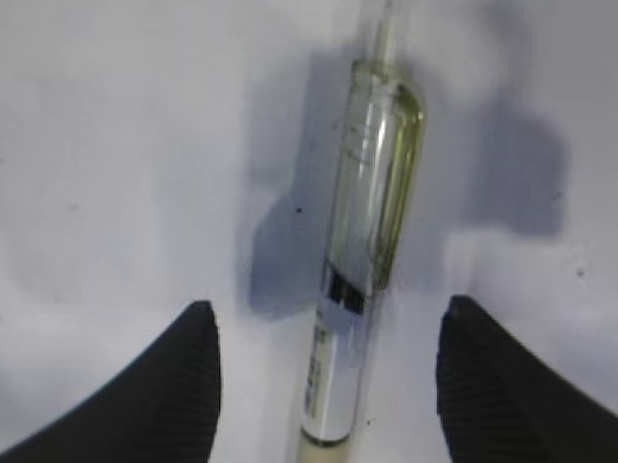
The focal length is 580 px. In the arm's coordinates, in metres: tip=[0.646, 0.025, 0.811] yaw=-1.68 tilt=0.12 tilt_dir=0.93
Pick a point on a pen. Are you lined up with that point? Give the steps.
Pen: pixel (356, 274)
Going straight down, the gripper lands at: (325, 303)
Offset right in the image ≈ 0.006 m
Offset up in the image ≈ 0.007 m
Image right, in the arm's axes = (cos(yaw), sin(yaw)) = (cos(-1.68), sin(-1.68)) = (-0.109, -0.994)
Image up, in the arm's axes = (-sin(yaw), cos(yaw)) = (0.994, -0.109)
Move = offset right × image right + offset up × image up = 0.006 × (-0.109, -0.994) + 0.007 × (0.994, -0.109) = (0.006, -0.007) m
Target = tip + move = (0.646, 0.025) + (0.006, -0.007) = (0.652, 0.018) m
Distance to move = √(0.006² + (-0.007)²) = 0.009 m
Lined up (within 0.02 m)? 0.009 < 0.02, so yes
